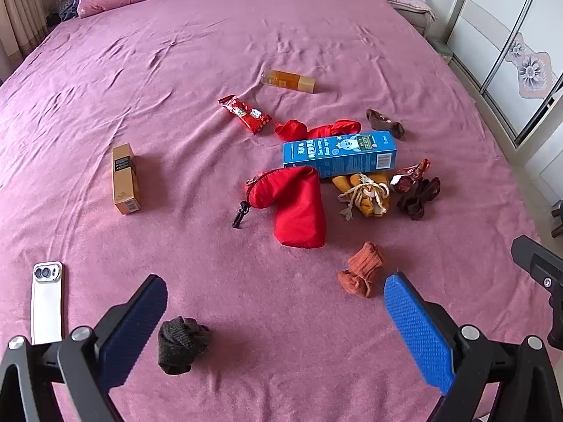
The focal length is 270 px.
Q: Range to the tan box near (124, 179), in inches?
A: ~15in
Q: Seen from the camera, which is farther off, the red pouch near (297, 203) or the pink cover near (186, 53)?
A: The pink cover
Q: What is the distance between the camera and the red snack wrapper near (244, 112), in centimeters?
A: ~50cm
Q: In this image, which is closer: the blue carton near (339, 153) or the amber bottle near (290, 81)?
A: The blue carton
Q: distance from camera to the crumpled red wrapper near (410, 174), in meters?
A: ~0.41m
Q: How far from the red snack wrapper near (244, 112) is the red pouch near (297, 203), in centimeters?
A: ~24cm
